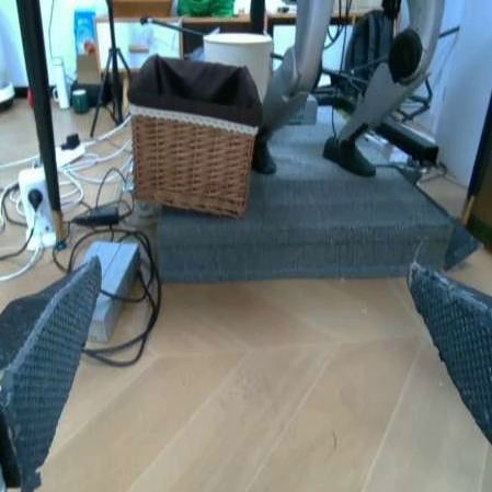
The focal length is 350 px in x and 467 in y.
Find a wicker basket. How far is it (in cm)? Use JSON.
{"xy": [191, 158], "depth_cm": 86.4}
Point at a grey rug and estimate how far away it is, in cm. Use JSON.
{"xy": [318, 221], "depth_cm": 91.8}
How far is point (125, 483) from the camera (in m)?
0.560
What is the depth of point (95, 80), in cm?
216.8
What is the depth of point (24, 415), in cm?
7.5
